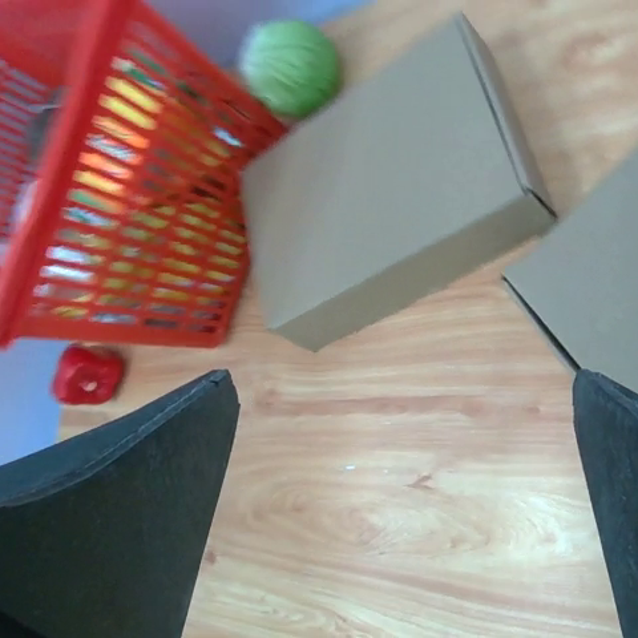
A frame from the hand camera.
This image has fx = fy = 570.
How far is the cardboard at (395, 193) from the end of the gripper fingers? 330 mm
